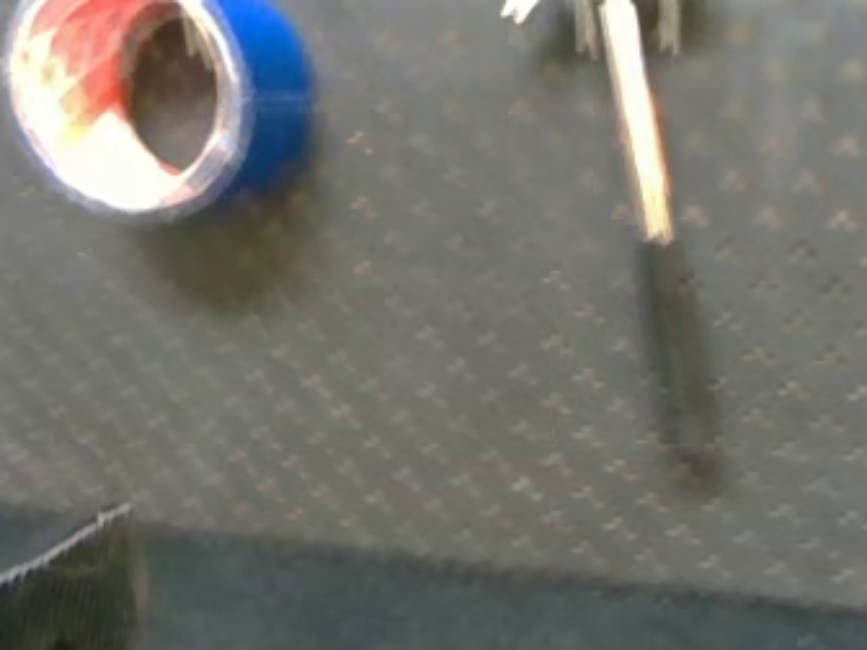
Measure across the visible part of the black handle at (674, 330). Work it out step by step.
Real size ≈ 9.6 cm
Endpoints: (662, 243), (697, 480)
Apparent size = √((697 - 662)² + (480 - 243)²) = 240 px
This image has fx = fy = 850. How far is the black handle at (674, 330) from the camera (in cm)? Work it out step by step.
Distance from the camera = focal length · real size / apparent size = 850 · 9.6 / 240 = 34.0 cm
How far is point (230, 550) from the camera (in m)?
0.386
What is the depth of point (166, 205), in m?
0.295
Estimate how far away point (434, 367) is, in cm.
34.6
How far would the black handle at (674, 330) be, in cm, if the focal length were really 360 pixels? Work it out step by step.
Distance from the camera = focal length · real size / apparent size = 360 · 9.6 / 240 = 14.4 cm
